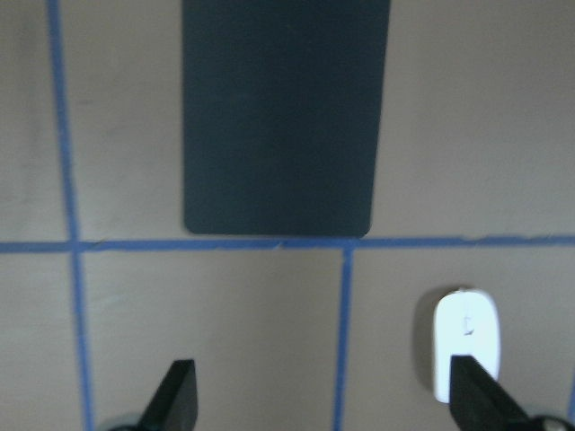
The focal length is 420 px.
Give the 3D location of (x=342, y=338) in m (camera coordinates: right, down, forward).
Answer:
(0.045, 0.102, 0.351)

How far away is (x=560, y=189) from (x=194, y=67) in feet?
1.023

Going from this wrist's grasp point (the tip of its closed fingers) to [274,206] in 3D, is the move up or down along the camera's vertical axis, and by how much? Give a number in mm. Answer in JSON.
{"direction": "up", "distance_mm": 66}

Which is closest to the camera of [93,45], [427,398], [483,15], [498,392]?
[498,392]

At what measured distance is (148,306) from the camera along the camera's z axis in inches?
12.93

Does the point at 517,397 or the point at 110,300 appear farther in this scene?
the point at 517,397

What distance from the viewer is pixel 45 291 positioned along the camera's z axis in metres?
0.319

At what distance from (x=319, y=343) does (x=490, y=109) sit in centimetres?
23.5

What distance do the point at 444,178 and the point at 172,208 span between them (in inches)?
8.51

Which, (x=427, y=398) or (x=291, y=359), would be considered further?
(x=427, y=398)

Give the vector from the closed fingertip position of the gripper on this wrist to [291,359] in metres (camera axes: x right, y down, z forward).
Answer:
(-0.010, 0.062, 0.189)

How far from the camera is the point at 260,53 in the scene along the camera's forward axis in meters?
0.297

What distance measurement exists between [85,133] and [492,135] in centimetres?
31.2

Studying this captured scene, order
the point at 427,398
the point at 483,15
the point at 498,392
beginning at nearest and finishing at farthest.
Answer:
the point at 498,392 → the point at 483,15 → the point at 427,398

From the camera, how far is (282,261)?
1.092ft

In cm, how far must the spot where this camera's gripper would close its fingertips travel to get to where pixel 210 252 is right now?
18.3

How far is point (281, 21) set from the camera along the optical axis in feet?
0.968

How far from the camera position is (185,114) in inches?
11.85

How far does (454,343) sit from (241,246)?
20.3 cm

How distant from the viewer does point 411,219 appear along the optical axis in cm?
34.0

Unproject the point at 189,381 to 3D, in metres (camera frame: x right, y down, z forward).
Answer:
(-0.032, 0.053, 0.135)

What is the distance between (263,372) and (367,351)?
0.089 metres

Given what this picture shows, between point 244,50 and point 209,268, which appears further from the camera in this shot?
point 209,268

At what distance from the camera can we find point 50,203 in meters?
0.306

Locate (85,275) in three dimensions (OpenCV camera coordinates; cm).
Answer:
(-15.5, 4.5, 31.9)

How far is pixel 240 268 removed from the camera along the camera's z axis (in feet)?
1.084

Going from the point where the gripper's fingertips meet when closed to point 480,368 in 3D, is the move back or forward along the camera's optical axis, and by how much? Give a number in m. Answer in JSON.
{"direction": "back", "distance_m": 0.029}
